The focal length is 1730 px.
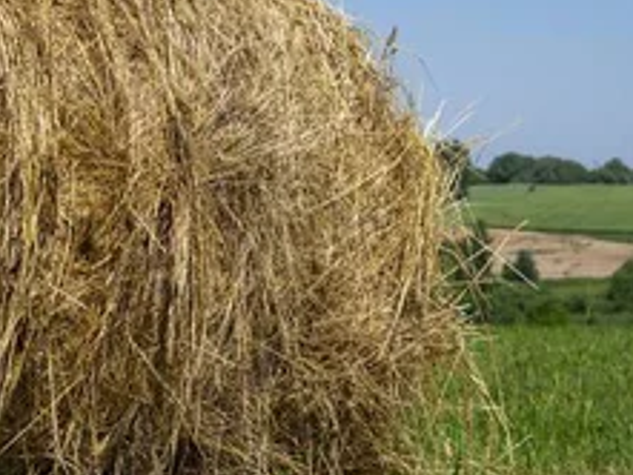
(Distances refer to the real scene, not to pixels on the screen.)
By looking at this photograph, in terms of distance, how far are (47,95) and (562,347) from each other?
333 inches

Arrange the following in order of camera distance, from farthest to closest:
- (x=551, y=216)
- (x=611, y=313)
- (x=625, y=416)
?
(x=551, y=216) → (x=611, y=313) → (x=625, y=416)

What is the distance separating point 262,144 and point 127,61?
1.92 ft

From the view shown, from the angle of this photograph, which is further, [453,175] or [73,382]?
[453,175]

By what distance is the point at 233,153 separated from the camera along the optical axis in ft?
18.5

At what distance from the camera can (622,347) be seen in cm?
1323

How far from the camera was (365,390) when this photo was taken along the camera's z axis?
623 centimetres

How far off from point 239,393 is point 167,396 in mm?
319

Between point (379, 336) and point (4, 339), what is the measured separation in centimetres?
167

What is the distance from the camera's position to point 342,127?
6293mm

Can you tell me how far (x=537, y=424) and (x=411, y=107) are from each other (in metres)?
2.03

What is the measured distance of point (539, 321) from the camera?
19.6m

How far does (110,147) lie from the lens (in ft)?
17.4

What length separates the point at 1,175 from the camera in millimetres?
5046

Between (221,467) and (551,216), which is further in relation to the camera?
(551,216)

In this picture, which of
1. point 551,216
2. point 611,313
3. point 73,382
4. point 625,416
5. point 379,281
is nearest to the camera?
point 73,382

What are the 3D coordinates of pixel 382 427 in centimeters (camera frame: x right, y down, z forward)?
(24, 69, 643)

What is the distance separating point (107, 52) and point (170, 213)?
541 millimetres

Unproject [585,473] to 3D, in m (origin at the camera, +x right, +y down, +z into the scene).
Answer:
(0.98, 0.87, 6.58)

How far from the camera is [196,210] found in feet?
17.7

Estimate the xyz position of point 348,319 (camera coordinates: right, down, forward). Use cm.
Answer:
(11, 28, 611)

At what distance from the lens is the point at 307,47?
256 inches

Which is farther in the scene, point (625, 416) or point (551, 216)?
point (551, 216)
